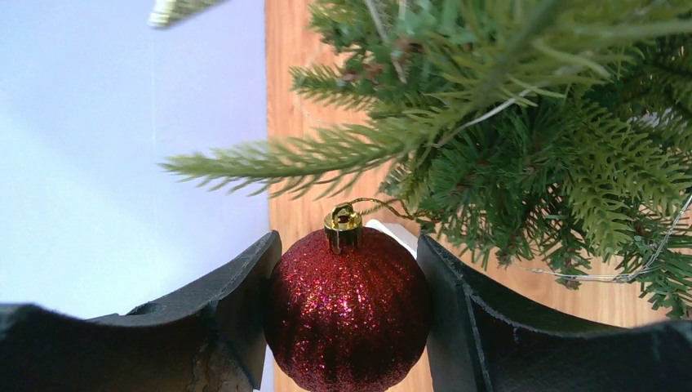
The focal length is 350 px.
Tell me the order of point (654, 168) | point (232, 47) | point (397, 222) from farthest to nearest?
1. point (232, 47)
2. point (397, 222)
3. point (654, 168)

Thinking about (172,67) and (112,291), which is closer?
(112,291)

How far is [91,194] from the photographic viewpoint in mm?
544

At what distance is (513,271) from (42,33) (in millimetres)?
734

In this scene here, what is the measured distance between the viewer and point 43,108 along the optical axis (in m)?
0.504

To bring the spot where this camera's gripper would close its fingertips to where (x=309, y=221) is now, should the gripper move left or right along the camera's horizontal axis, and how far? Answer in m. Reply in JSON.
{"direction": "left", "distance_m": 0.083}

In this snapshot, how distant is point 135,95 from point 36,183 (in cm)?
19.8

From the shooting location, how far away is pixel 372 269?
104 mm

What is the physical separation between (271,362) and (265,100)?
0.586 meters

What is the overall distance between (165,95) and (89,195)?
21.3 cm

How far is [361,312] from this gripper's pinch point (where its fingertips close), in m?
0.053

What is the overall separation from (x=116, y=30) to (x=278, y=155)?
2.189 ft

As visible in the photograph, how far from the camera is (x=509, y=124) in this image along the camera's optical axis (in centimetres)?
11.7

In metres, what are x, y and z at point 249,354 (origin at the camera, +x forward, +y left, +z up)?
(0.095, 0.028, -0.042)

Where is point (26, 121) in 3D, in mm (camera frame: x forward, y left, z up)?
(490, 458, 110)

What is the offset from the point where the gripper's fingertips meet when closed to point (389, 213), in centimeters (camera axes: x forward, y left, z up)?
(41.9, -6.1, -0.5)

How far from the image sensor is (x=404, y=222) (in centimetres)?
55.2

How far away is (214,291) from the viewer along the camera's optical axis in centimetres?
8.4

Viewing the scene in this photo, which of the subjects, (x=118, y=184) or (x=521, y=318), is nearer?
(x=521, y=318)

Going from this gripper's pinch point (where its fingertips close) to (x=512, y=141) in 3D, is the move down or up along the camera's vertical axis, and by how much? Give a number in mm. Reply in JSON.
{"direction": "up", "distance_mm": 37}

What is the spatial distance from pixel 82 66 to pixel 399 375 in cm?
66.3

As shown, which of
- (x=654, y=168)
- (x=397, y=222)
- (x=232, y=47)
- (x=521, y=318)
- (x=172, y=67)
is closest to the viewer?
(x=521, y=318)

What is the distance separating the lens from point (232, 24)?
0.726 metres

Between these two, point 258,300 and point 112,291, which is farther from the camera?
point 112,291

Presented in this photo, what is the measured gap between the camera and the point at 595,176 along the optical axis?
4.31 inches

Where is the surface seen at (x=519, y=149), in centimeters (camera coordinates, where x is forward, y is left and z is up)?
(12.0, -5.7, 1.7)

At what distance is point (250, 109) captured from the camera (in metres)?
0.758
